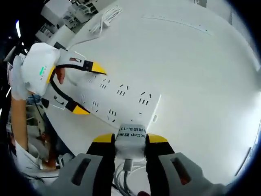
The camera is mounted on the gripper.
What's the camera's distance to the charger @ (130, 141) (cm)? It's about 8.1 centimeters away.
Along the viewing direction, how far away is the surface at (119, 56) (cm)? It's roughly 21.0 centimeters from the lens.
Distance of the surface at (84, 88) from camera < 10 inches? Yep.
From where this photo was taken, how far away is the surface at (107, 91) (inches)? 6.4 inches from the camera.
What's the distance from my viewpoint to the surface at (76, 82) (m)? Around 0.240 meters.
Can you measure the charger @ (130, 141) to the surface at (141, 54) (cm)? approx 19.2 centimeters
